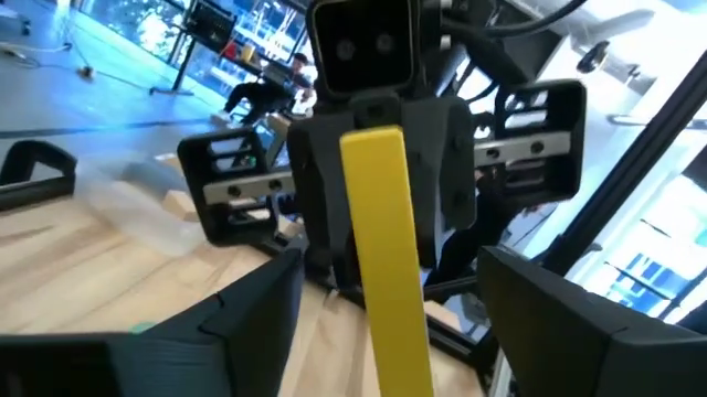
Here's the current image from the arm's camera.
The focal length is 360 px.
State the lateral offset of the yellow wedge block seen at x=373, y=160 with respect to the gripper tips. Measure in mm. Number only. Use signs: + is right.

-6

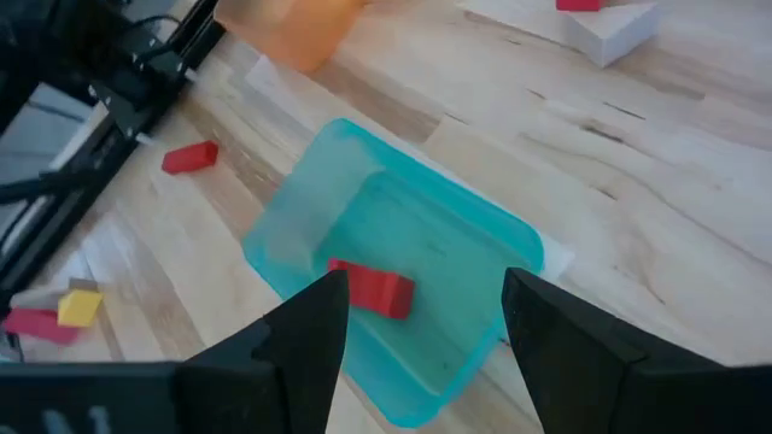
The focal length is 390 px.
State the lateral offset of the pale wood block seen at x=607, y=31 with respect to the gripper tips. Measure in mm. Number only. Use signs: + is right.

132

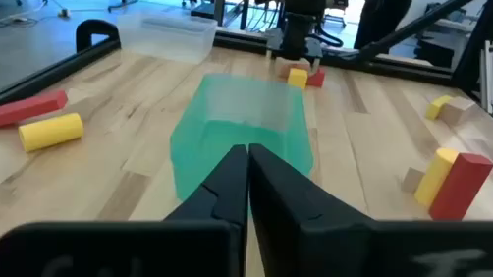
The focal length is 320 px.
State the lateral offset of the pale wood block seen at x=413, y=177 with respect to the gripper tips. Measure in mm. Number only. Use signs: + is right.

206

